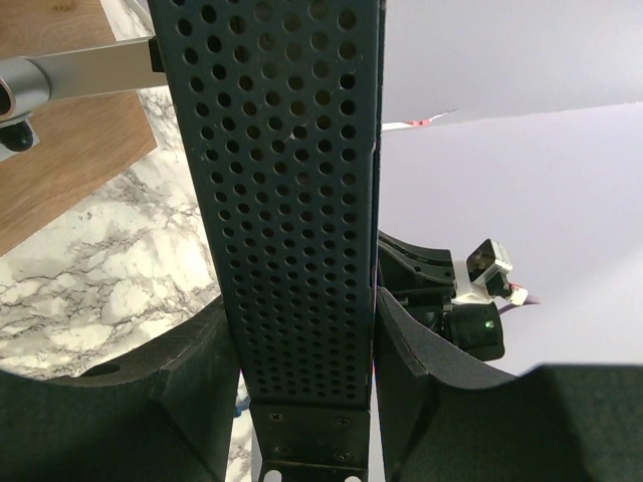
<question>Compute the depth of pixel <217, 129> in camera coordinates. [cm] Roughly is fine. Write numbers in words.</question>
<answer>nine centimetres</answer>
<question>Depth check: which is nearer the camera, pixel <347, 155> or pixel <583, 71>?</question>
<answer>pixel <347, 155></answer>
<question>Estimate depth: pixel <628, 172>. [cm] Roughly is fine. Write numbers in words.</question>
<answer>seventy-six centimetres</answer>
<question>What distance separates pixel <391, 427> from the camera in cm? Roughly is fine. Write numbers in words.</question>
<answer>nine centimetres</answer>
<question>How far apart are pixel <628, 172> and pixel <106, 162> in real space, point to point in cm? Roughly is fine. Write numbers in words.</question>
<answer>ninety centimetres</answer>
